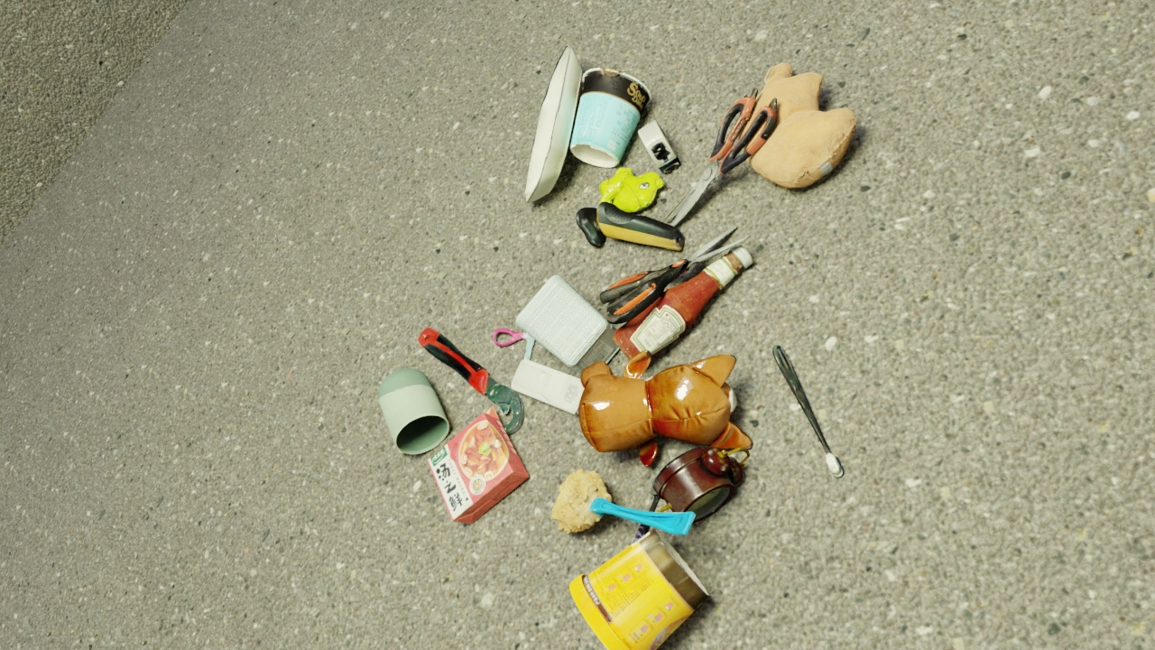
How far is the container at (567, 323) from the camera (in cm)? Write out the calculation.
Opposite edges: (519, 312), (585, 366)
Physical span across the line of sight ≈ 11.5 cm
Span in the image = sqrt((585 - 519)^2 + (366 - 312)^2) = 85 px
Focal length ≈ 830 px
Depth = focal length * physical span / span in the image = 830 * 11.5 / 85 = 112.3 cm
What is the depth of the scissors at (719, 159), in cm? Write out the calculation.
Opposite edges: (773, 100), (675, 225)
Physical span across the line of sight ≈ 21.5 cm
Span in the image = sqrt((773 - 675)^2 + (225 - 100)^2) = 159 px
Depth = focal length * physical span / span in the image = 830 * 21.5 / 159 = 112.2 cm
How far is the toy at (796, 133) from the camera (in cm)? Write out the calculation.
Opposite edges: (787, 62), (787, 188)
Physical span across the line of sight ≈ 16.7 cm
Span in the image = 188 - 62 = 126 px
Depth = focal length * physical span / span in the image = 830 * 16.7 / 126 = 110.0 cm
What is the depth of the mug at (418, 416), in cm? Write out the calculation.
Opposite edges: (396, 370), (428, 451)
Physical span across the line of sight ≈ 12.8 cm
Span in the image = sqrt((428 - 396)^2 + (451 - 370)^2) = 87 px
Depth = focal length * physical span / span in the image = 830 * 12.8 / 87 = 122.1 cm
